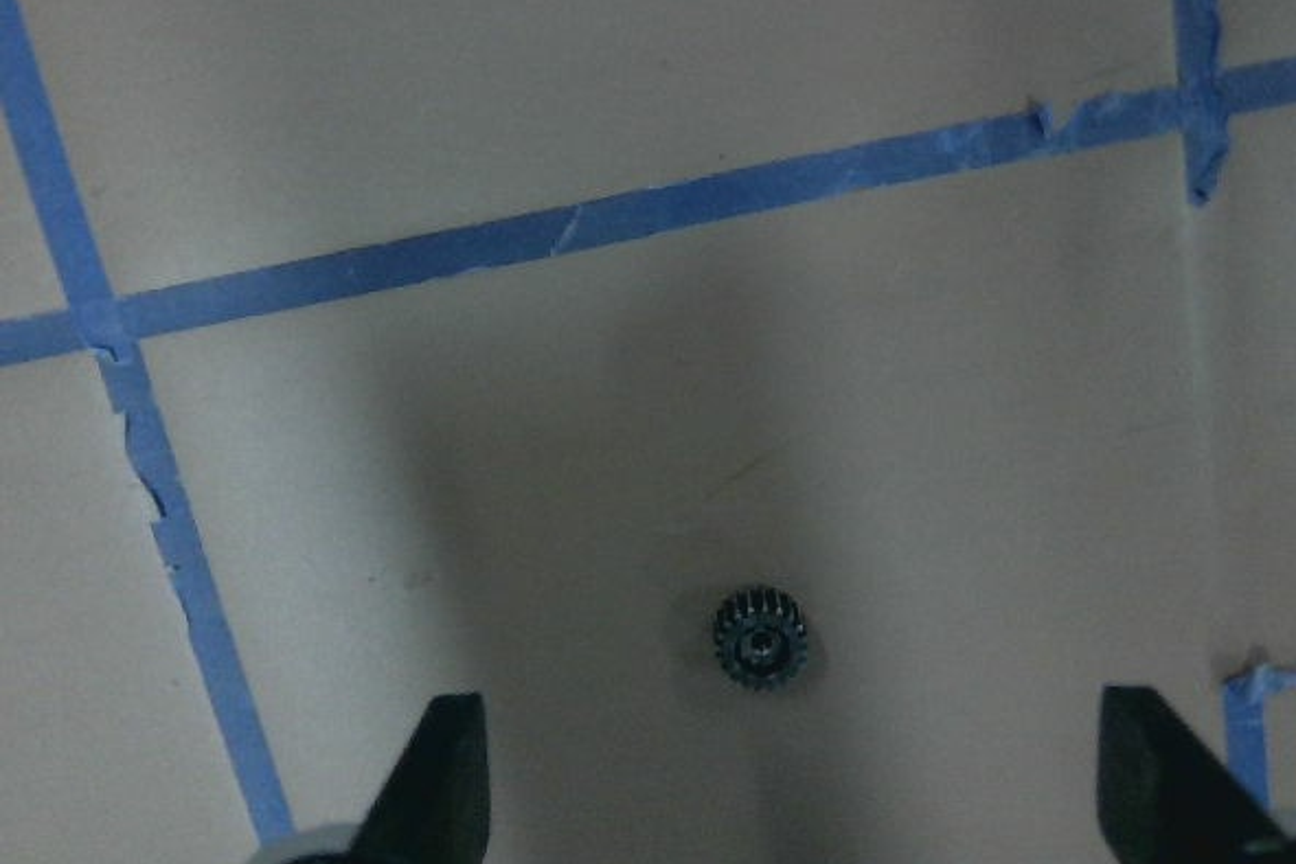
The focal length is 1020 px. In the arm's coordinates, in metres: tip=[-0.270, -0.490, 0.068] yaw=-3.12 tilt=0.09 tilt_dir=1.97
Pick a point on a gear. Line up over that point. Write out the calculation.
Gear: at (762, 637)
Where the gripper would land: (751, 527)
Gap right in the image ≈ 0.002 m
Gap up in the image ≈ -0.026 m
Image right, in the arm's axes = (cos(yaw), sin(yaw)) = (cos(-3.12), sin(-3.12)) = (-1.000, -0.022)
Image up, in the arm's axes = (-sin(yaw), cos(yaw)) = (0.022, -1.000)
Move = gap right × image right + gap up × image up = 0.002 × (-1.000, -0.022) + (-0.026) × (0.022, -1.000) = (-0.003, 0.026) m
Target = tip + move = (-0.270, -0.490) + (-0.003, 0.026) = (-0.273, -0.464) m
Distance to move = √((-0.003)² + 0.026²) = 0.026 m
Lined up to begin with (within 0.02 m)? 0.026 ≥ 0.02, so no
